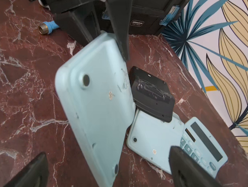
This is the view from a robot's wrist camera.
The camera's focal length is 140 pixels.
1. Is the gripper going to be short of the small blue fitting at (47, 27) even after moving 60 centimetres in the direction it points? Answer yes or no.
no
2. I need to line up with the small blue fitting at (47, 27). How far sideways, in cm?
left 15.4 centimetres
